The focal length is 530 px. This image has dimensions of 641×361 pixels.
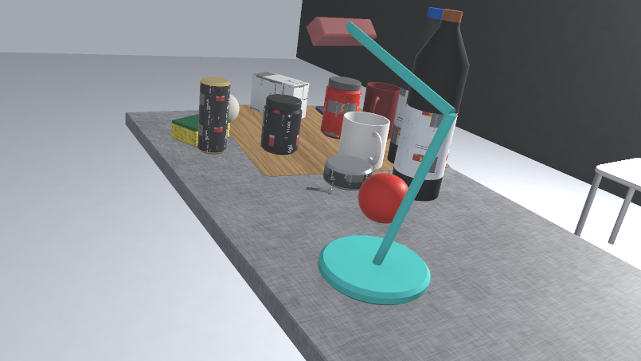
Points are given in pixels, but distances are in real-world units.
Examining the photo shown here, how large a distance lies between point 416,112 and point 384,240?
0.295 m

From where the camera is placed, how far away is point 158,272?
1.943 m

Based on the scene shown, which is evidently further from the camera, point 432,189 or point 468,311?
point 432,189

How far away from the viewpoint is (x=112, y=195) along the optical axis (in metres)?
2.453

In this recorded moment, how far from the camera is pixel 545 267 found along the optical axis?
2.463 ft

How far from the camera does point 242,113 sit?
1241 mm

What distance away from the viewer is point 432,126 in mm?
857

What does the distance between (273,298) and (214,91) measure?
0.455 metres

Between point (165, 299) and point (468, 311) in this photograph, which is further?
point (165, 299)

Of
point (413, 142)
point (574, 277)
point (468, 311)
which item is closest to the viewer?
point (468, 311)

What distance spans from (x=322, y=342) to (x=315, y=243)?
7.93 inches

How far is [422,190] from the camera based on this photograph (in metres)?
0.902

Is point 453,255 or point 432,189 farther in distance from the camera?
point 432,189

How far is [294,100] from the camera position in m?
1.014

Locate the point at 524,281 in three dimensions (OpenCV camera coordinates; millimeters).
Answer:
(274, 136, 707)

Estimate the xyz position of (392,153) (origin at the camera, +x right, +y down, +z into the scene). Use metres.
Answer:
(0.145, -0.054, 1.058)

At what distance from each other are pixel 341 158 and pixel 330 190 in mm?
94

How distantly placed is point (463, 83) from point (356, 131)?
22.2 centimetres

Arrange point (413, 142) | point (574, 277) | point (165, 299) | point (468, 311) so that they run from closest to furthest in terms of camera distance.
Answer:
point (468, 311)
point (574, 277)
point (413, 142)
point (165, 299)

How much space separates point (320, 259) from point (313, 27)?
28.1cm

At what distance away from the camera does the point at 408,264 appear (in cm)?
67.5

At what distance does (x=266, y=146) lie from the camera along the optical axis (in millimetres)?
1020

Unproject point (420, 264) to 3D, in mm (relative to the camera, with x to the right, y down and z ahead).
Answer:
(129, 108, 677)
